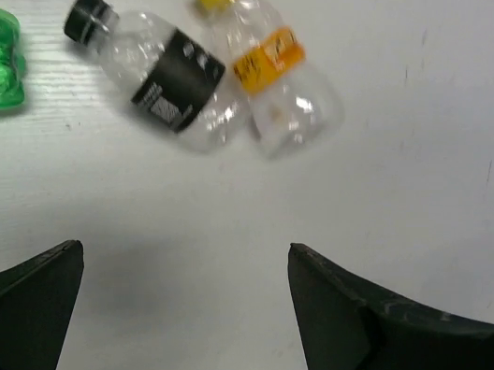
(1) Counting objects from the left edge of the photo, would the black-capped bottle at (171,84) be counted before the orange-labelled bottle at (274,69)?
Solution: yes
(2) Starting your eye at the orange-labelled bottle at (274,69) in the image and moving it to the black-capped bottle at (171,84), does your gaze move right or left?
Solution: left
